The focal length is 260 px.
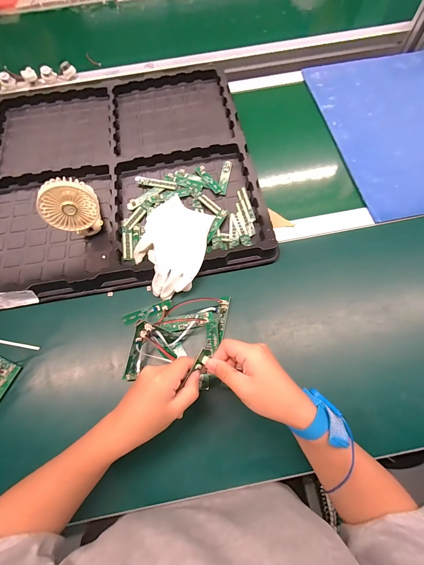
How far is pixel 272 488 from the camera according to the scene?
0.34m

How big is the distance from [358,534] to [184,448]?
0.721 ft

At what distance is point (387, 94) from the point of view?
61.1cm

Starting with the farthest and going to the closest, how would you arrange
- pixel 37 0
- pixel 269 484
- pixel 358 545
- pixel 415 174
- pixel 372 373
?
1. pixel 37 0
2. pixel 415 174
3. pixel 372 373
4. pixel 269 484
5. pixel 358 545

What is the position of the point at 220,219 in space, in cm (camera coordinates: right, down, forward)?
(1.5, -11.6, 48.2)

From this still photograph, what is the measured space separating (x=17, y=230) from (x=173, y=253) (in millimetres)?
324

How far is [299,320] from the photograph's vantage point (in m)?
0.43

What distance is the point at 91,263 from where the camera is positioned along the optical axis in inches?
18.51

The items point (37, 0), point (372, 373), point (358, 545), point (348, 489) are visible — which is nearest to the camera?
point (358, 545)

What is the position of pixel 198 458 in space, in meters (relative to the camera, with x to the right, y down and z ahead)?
(-0.019, 0.252, 0.373)

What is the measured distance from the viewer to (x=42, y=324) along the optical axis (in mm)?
429

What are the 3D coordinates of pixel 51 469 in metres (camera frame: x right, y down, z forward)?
(-0.176, 0.205, 0.286)

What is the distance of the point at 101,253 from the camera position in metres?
0.47

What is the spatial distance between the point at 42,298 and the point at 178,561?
40.2 cm

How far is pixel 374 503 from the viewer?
0.967 feet

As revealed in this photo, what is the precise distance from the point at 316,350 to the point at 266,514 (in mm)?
218

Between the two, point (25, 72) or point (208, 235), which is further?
point (25, 72)

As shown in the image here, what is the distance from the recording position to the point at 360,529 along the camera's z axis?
0.27 m

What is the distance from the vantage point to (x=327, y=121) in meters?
0.59

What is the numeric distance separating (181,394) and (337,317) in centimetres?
27.9

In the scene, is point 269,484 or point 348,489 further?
point 269,484

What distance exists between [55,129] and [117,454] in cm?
70.8

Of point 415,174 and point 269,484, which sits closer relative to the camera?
point 269,484
